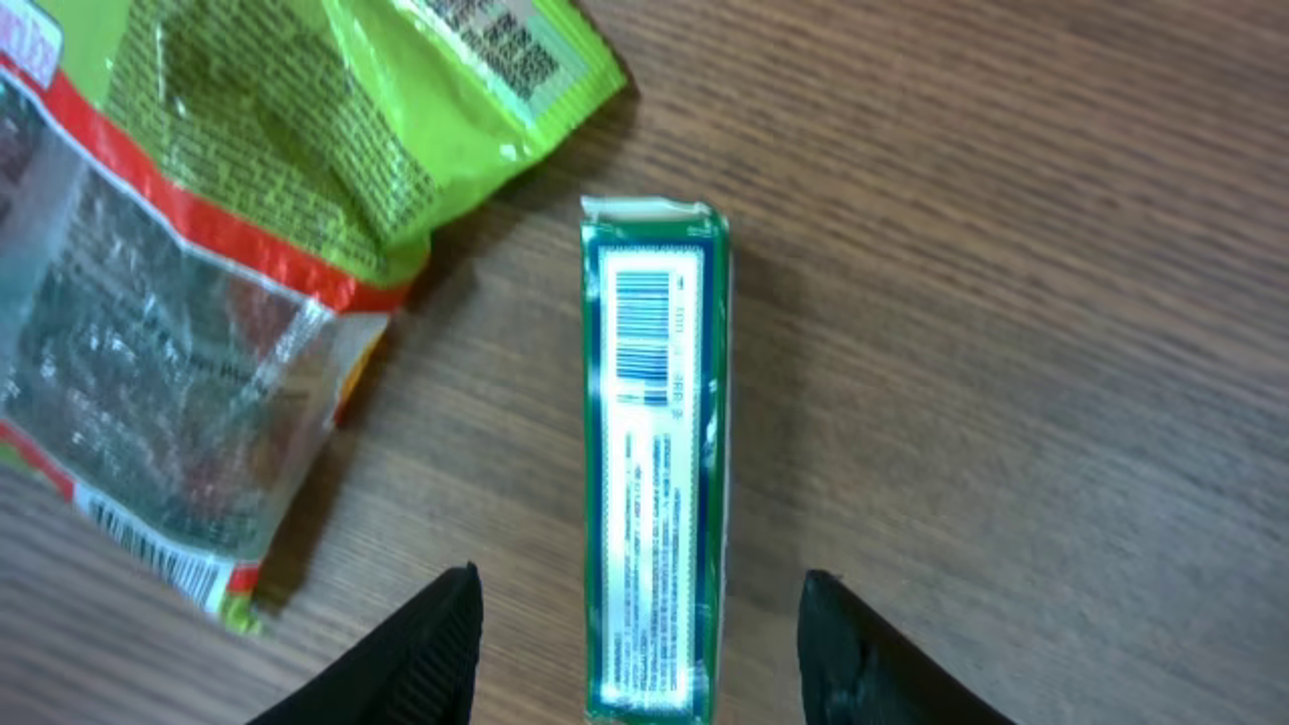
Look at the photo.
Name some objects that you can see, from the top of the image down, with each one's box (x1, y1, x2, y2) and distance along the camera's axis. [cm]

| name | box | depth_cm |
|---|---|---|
| green plastic food bag | [0, 0, 624, 628] | 11.8 |
| green plastic food bag | [582, 199, 733, 725] | 10.4 |

